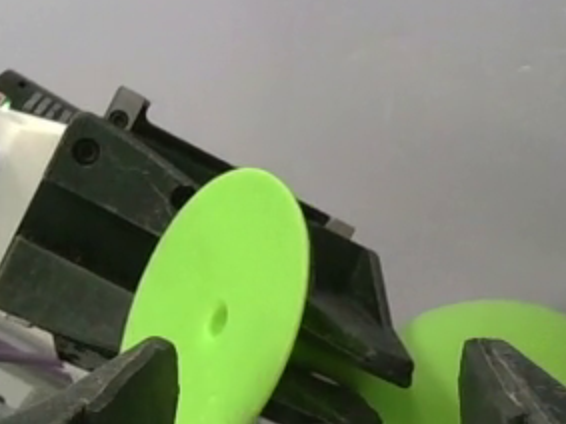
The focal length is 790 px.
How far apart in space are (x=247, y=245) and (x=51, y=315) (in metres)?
0.075

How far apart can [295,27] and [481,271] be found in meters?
0.294

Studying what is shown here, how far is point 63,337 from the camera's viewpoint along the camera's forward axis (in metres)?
0.228

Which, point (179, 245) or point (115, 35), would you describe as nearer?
point (179, 245)

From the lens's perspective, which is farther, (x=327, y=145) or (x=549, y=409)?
(x=327, y=145)

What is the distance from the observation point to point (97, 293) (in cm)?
22.6

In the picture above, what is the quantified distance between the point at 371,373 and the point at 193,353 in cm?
4.2

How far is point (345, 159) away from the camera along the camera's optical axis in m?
0.707

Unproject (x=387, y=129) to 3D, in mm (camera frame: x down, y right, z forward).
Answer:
(-73, 93, 697)

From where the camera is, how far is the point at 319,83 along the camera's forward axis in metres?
0.680

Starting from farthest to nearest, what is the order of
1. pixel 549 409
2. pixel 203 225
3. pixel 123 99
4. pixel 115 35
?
pixel 115 35, pixel 123 99, pixel 203 225, pixel 549 409

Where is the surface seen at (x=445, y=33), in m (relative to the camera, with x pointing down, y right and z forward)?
(-0.151, 0.138, 0.666)

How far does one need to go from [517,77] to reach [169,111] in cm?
30.3

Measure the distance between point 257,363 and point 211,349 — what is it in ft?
0.067

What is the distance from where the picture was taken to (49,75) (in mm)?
671

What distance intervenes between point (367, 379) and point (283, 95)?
19.73 inches

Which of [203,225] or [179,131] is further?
[179,131]

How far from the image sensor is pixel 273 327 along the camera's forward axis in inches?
6.45

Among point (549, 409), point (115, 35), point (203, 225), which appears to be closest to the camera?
point (549, 409)

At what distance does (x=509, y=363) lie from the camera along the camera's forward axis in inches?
4.75

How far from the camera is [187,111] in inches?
27.01

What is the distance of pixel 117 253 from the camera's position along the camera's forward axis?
231mm

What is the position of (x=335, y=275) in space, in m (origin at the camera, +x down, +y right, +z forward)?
(0.020, 0.016, 0.242)
